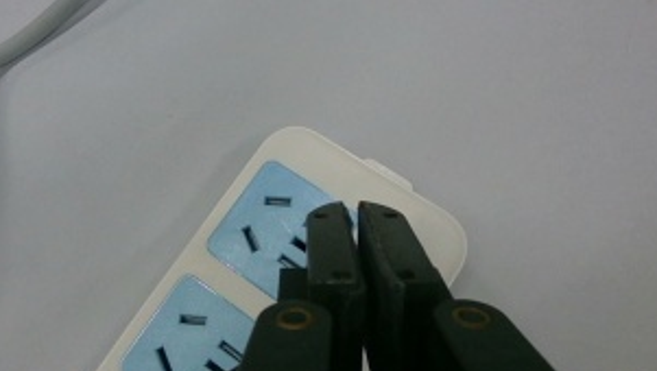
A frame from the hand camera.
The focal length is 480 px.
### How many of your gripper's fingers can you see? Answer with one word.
Two

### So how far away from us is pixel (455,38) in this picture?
19.0cm

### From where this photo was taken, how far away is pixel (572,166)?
17.3cm

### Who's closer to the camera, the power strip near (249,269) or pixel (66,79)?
The power strip near (249,269)

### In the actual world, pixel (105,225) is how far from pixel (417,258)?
13.6cm

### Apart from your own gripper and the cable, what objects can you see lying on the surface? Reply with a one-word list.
Socket

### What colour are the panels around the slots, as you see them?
The panels around the slots are light blue.

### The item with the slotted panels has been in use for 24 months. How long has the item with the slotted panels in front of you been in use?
It has been in use for 24 months.

